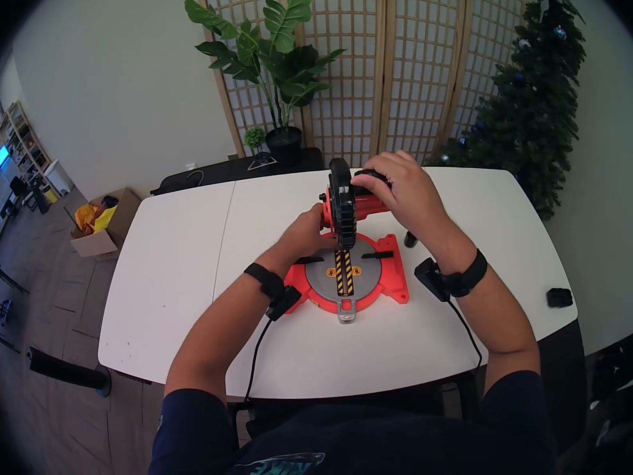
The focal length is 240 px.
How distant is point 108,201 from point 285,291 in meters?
1.890

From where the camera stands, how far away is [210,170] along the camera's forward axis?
4.284 feet

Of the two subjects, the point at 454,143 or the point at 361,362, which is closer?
the point at 361,362

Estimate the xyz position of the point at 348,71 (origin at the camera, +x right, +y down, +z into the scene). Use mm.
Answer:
(145, -795, 960)

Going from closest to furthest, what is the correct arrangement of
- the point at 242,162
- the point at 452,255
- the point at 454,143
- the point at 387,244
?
the point at 452,255 → the point at 387,244 → the point at 454,143 → the point at 242,162

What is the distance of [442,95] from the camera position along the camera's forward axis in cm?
103.7

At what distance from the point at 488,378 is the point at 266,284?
372mm

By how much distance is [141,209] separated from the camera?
2.209 feet

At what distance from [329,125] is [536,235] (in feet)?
3.551

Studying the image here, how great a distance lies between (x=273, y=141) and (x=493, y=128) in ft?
3.277

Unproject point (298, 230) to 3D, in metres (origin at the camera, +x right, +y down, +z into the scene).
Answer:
(-0.032, -0.013, 0.430)

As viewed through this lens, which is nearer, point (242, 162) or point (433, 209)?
point (433, 209)

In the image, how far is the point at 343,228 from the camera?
0.325 m

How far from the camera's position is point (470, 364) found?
0.392 metres

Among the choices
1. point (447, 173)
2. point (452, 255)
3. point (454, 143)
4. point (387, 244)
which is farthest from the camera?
point (454, 143)

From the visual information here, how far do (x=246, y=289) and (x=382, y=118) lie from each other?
3.843ft

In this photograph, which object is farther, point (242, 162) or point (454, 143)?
point (242, 162)

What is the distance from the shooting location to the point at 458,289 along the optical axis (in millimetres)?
272

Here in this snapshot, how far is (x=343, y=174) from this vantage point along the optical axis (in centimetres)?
31.8

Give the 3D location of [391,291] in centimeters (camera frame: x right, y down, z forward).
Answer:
(15.0, 10.7, 46.1)

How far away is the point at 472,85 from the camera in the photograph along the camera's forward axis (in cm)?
94.4

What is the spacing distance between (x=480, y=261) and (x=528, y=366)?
174 millimetres

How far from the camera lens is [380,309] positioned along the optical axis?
46.6cm
